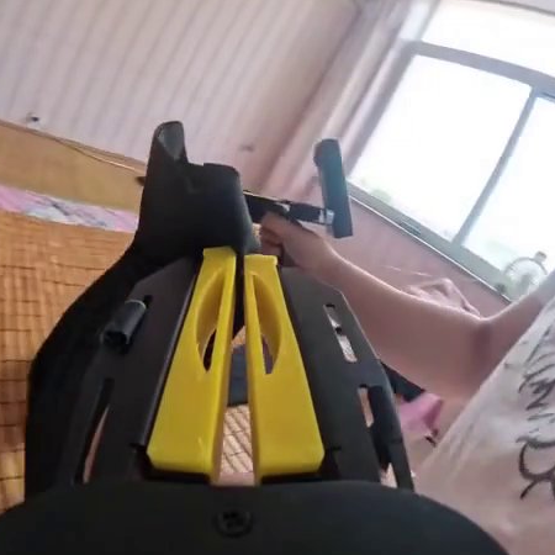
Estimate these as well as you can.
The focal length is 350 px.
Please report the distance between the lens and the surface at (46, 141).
Roughly 157.1cm.
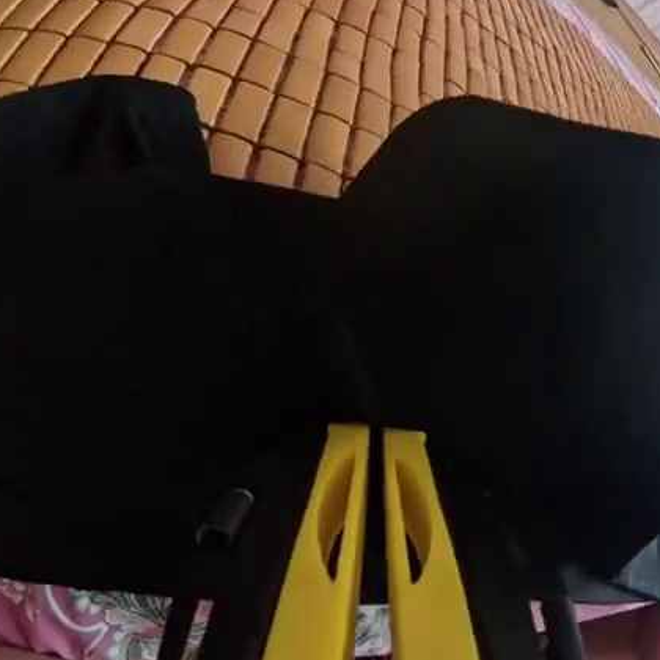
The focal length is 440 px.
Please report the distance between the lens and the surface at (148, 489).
Roughly 15.5cm.
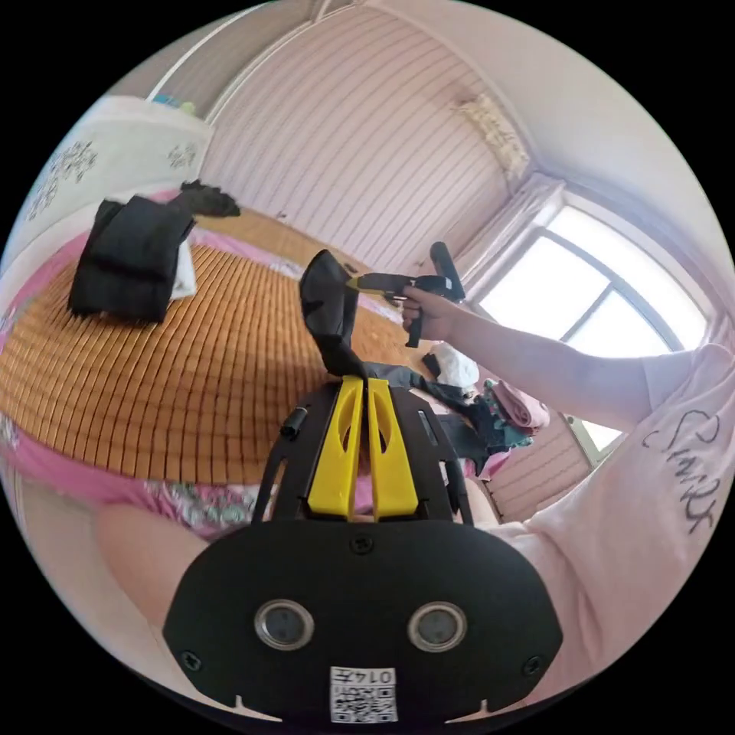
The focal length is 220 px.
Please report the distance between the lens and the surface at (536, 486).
Roughly 143.7cm.
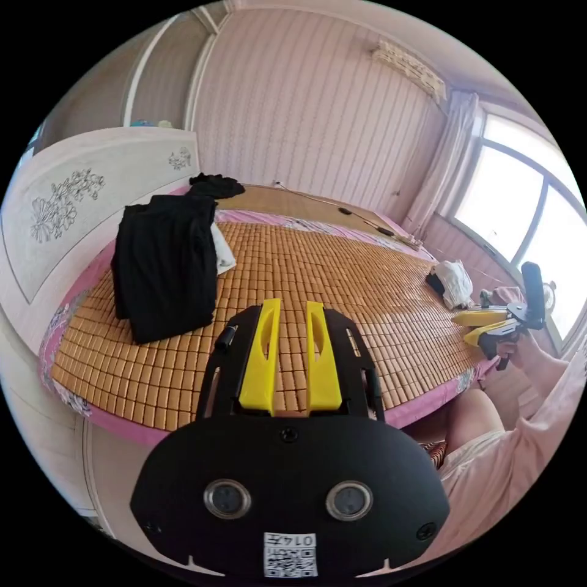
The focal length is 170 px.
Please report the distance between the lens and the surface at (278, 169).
Roughly 161.6cm.
